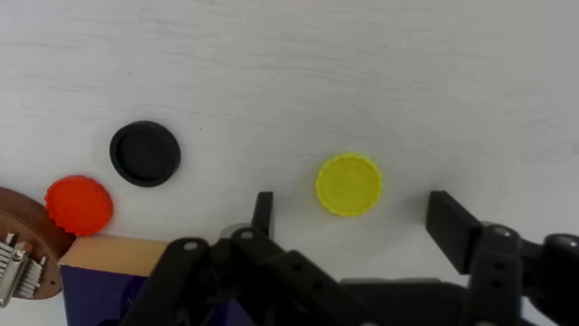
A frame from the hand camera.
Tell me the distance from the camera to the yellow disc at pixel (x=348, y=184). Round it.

0.16 m.

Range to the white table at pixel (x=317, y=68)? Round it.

0.15 m.

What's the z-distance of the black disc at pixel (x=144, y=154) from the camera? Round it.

0.16 m.

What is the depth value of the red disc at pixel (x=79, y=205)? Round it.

0.17 m.

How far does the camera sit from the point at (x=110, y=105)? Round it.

0.16 m.

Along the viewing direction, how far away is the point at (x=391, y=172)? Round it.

0.16 m.

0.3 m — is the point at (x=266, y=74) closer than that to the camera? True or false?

True.

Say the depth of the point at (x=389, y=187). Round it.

0.17 m.

